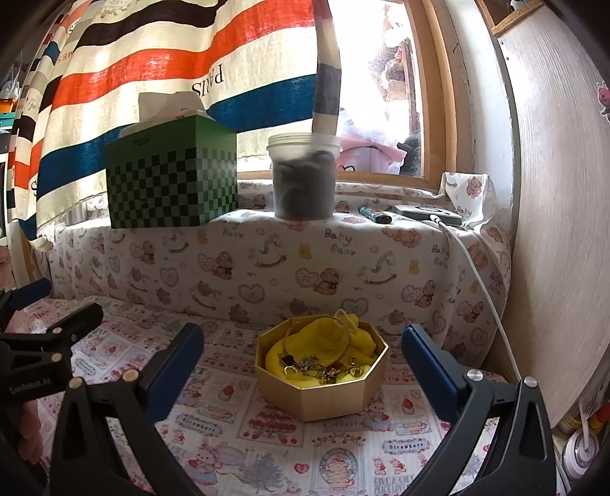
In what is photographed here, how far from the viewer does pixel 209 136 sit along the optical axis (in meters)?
0.244

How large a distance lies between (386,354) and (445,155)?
1.232 ft

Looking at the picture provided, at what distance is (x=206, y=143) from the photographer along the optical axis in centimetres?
24.0

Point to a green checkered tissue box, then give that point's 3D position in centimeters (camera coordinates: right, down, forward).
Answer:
(171, 179), at (-15.6, -9.2, 23.4)

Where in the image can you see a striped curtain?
[152, 68]

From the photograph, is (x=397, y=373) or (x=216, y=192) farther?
(x=216, y=192)

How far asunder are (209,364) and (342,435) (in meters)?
0.160

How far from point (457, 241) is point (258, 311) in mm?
262

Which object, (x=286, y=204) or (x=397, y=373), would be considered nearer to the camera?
(x=397, y=373)

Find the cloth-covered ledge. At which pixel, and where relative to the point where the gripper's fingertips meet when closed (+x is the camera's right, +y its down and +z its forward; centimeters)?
[267, 252], offset (-4.5, -4.3, 14.8)

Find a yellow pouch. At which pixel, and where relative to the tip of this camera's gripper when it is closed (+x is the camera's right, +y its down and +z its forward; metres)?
[324, 335], offset (0.022, 0.051, 0.122)

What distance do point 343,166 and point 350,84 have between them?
7.28 inches

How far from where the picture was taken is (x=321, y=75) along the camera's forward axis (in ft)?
0.694

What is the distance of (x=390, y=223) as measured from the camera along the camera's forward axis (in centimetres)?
26.6

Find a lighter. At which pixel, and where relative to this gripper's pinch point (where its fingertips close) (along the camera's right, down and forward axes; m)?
[375, 215], offset (0.087, -0.088, 0.145)

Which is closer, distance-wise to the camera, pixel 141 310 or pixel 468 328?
pixel 468 328

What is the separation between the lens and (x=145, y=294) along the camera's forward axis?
320mm

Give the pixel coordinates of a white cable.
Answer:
(480,282)

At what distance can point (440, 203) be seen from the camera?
34.0cm

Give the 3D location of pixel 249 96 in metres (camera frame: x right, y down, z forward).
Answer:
(-0.080, -0.235, 0.276)

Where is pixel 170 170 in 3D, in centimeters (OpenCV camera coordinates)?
(-15.6, -10.3, 22.9)

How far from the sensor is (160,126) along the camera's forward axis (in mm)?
210

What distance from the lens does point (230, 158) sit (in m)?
0.320
